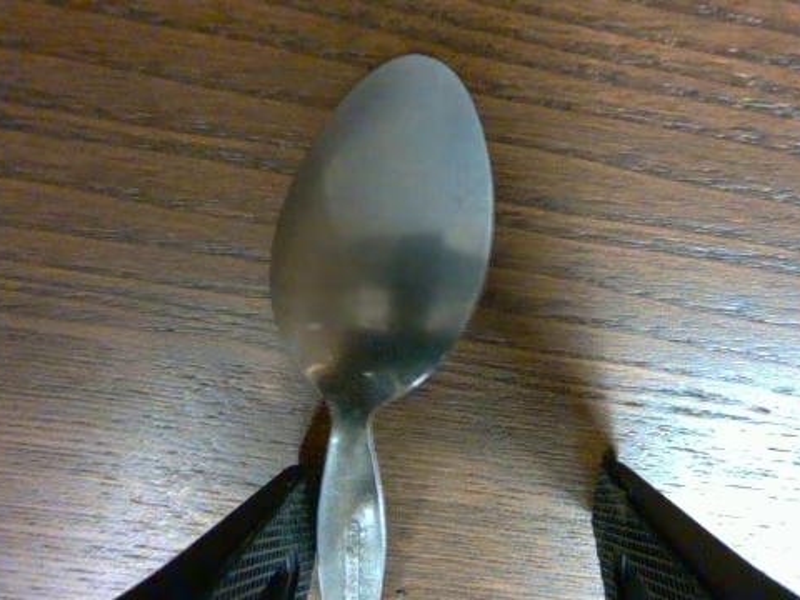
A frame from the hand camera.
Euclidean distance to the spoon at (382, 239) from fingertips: 48 mm
